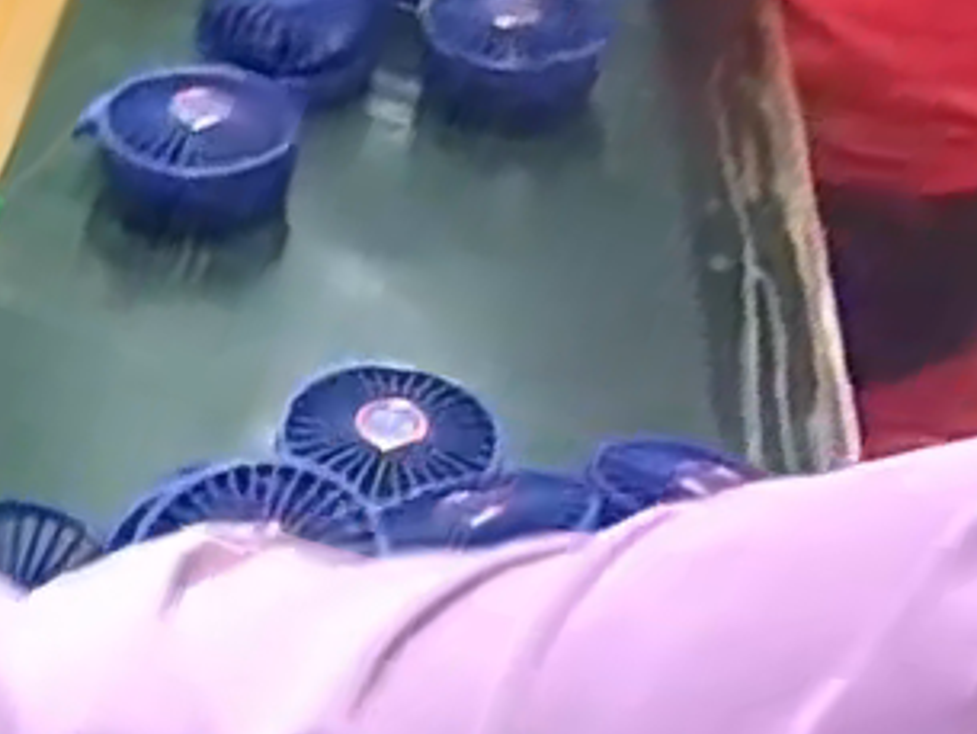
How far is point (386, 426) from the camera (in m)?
0.725
